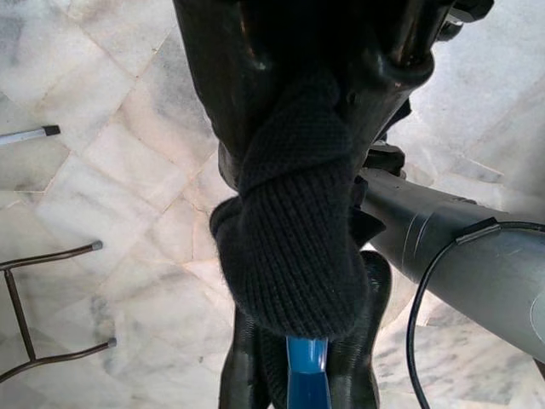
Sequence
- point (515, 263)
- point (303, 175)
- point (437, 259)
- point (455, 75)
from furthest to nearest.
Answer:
1. point (455, 75)
2. point (437, 259)
3. point (515, 263)
4. point (303, 175)

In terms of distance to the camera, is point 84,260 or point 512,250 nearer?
point 512,250

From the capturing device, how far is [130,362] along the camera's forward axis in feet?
3.908

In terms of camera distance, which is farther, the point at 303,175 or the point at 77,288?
the point at 77,288

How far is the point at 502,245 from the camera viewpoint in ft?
0.712

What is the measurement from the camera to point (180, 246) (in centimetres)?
97.0

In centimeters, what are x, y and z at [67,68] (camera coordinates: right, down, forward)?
(-48.1, -32.8, 77.4)

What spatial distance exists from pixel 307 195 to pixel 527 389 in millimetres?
1414

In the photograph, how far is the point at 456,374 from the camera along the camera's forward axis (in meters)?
1.049

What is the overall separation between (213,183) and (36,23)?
0.528 meters

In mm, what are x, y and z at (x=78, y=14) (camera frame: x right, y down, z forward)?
(-429, -428, 728)

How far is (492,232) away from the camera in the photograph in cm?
22.6

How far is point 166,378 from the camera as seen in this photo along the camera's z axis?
1.225m

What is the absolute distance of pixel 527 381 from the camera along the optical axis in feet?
3.427

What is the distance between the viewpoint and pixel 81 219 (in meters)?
0.936

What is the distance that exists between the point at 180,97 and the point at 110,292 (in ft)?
2.165

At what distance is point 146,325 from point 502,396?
46.98 inches

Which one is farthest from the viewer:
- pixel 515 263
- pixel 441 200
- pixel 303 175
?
pixel 441 200

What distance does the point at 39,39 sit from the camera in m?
0.752

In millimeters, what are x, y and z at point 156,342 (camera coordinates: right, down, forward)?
(-403, 457, 1144)

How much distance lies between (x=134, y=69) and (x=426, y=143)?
70.6cm

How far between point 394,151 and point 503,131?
50.3cm
